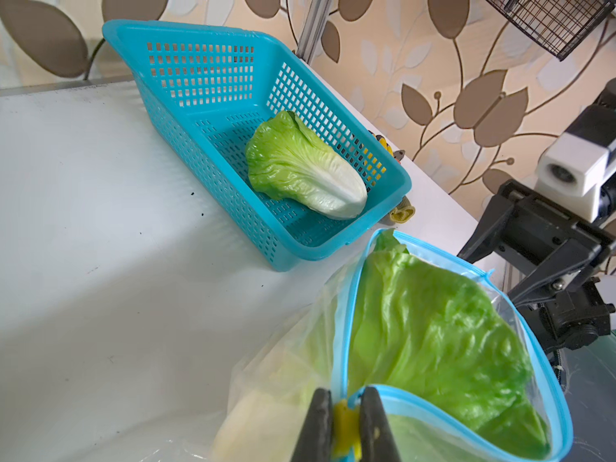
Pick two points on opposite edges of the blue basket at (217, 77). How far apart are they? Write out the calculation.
Actual size ~ 35.2 cm
Opposite edges: (171, 23), (356, 238)
Apparent size = sqrt((356 - 171)**2 + (238 - 23)**2) = 284 px
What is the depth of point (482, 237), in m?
0.259
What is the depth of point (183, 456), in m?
0.230
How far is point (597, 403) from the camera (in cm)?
52.3
